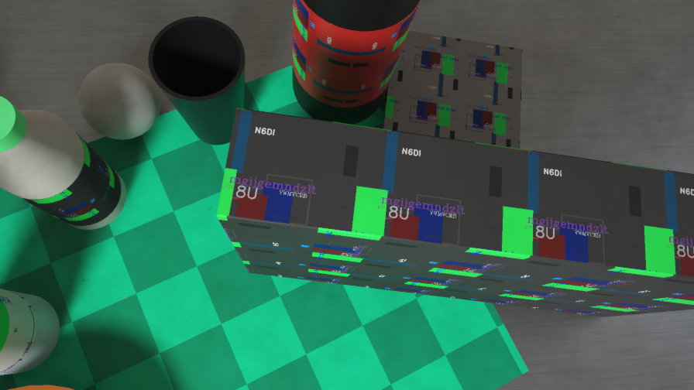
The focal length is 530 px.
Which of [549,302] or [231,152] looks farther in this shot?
[549,302]

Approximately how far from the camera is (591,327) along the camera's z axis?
464mm

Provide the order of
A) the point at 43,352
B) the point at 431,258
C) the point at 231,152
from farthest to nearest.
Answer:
the point at 43,352 → the point at 431,258 → the point at 231,152

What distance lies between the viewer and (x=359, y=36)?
347mm

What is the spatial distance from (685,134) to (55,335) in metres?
0.596

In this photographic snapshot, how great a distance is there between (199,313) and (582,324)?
1.074 ft

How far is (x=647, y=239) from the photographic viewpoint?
0.265m

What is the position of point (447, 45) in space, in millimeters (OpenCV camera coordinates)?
(95, -143, 506)

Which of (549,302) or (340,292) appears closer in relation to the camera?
(549,302)

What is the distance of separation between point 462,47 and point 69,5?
1.216 feet

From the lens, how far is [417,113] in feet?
1.588

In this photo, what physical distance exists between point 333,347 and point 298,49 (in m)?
0.239

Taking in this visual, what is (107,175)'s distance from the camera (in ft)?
1.331

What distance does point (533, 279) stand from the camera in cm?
31.9

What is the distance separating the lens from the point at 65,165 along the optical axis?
1.110 ft

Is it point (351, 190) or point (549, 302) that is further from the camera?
point (549, 302)

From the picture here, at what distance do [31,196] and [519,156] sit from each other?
301mm

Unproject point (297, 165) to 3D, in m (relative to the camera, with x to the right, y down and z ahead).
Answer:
(-0.024, -0.014, 0.257)

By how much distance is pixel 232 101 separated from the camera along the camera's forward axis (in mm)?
395

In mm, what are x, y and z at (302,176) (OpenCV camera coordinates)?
(-21, -9, 256)

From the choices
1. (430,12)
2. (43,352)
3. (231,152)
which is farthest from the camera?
(430,12)

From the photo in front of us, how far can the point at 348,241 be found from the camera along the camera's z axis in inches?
10.66

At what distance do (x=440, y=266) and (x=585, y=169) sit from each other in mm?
95
